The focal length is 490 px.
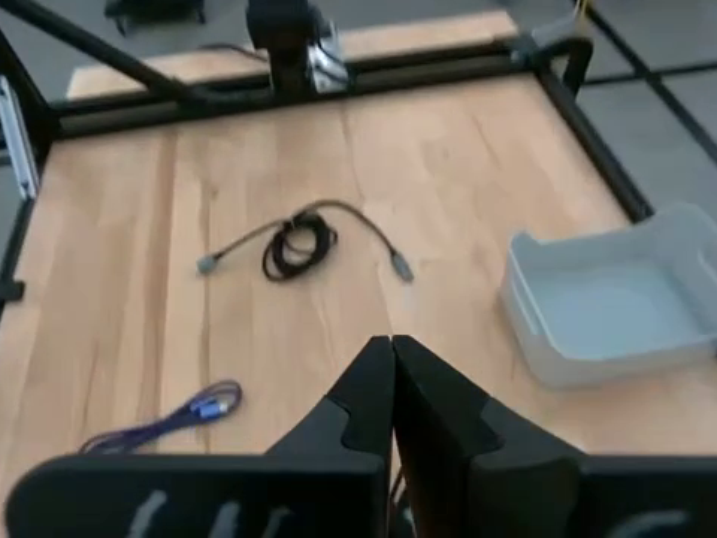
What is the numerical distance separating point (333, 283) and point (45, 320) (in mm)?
314

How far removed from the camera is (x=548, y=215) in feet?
1.853

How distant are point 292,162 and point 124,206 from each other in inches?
8.62

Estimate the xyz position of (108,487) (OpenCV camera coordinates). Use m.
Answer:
(-0.018, 0.016, 0.034)

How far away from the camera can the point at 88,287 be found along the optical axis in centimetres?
52.6

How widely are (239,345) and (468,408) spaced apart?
17.19 inches

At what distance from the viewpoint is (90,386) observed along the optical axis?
0.460 m

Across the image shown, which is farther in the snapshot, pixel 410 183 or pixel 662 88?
pixel 662 88

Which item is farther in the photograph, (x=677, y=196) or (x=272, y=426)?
(x=677, y=196)

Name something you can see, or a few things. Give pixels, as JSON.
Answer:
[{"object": "coiled cable", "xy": [299, 245]}]

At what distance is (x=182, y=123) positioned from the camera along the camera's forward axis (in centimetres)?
68.1

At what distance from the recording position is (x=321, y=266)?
53.3 cm

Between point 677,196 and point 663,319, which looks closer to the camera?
point 663,319

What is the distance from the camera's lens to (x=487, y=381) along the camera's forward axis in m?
0.453

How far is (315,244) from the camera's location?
0.538 meters

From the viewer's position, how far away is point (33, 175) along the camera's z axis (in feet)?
2.019

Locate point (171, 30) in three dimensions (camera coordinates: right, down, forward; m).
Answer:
(-0.915, -1.162, 2.299)

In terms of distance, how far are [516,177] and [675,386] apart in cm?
28.6
